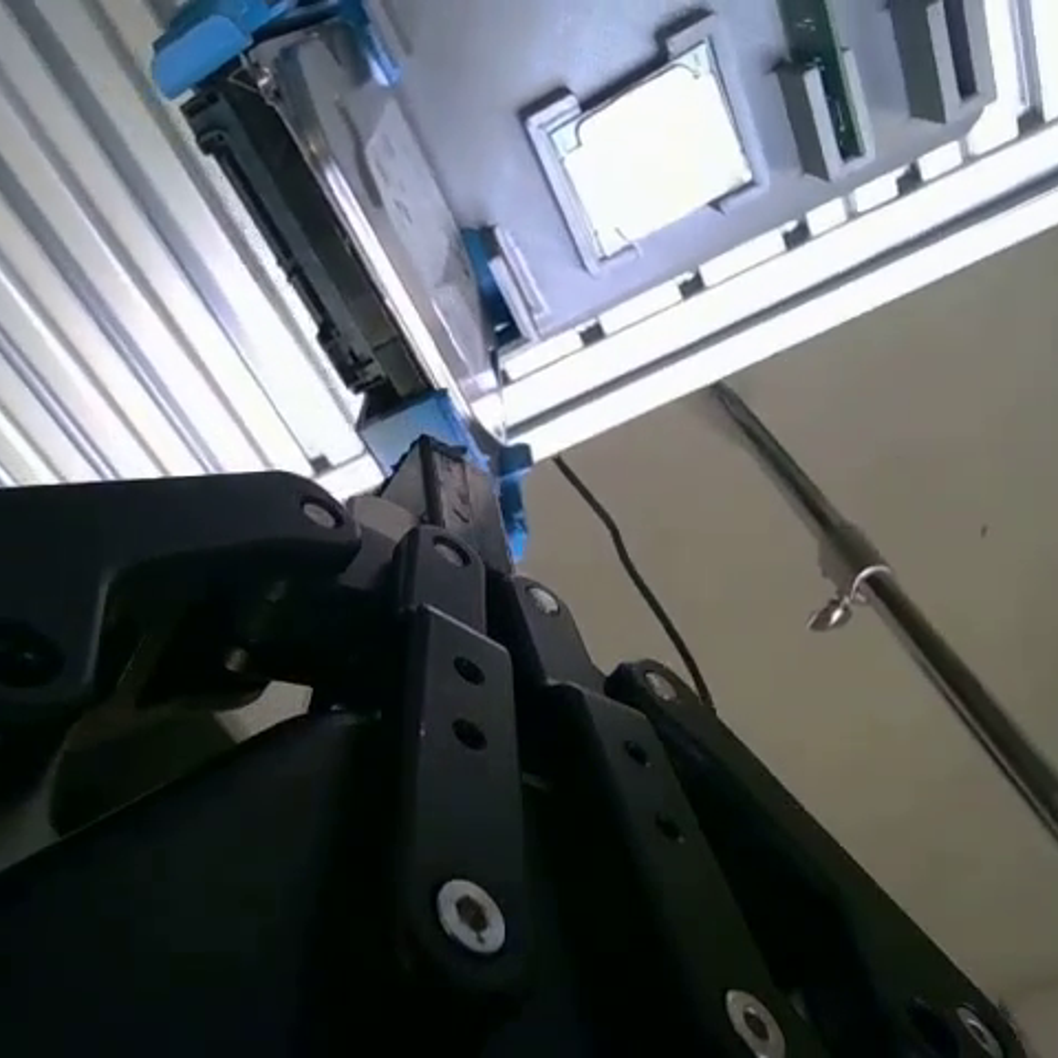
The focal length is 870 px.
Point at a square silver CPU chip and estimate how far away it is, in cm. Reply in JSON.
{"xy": [633, 164], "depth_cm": 27.7}
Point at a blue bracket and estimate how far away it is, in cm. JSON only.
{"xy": [428, 417], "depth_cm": 17.5}
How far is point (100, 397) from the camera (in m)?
0.34
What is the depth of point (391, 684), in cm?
8.8
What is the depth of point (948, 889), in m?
1.63
